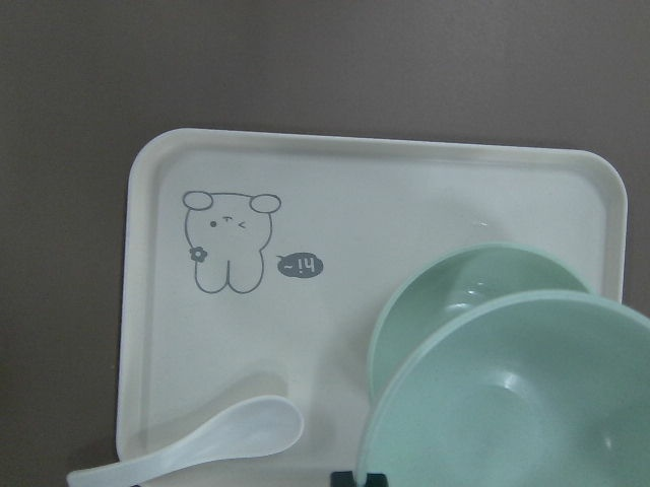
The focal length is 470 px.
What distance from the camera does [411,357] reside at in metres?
0.19

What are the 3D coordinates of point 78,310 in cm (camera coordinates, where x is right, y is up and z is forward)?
(-15.1, -4.0, 28.9)

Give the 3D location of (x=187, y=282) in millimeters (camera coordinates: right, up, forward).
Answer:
(-85, -22, 292)

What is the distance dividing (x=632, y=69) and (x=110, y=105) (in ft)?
1.10

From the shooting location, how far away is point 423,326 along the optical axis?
0.29m

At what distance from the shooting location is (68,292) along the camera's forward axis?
11.37 inches

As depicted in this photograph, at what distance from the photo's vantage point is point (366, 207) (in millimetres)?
298

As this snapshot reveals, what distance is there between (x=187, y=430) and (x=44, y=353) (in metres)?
0.10

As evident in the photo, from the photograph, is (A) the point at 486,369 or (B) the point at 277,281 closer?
(A) the point at 486,369

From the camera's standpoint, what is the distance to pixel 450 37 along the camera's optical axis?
300 millimetres

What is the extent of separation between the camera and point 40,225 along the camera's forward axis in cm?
28.7

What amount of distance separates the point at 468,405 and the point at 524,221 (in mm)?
148

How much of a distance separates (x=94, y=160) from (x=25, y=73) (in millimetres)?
67

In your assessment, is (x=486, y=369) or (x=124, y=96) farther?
(x=124, y=96)

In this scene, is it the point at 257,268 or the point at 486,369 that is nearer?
the point at 486,369

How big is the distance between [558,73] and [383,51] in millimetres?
115

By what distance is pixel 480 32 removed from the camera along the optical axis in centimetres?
30.2

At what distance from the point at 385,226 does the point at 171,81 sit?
160mm

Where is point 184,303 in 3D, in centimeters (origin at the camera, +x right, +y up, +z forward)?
(-8.7, -3.6, 29.2)

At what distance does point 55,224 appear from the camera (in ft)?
0.94

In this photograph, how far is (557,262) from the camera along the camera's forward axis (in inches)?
11.72
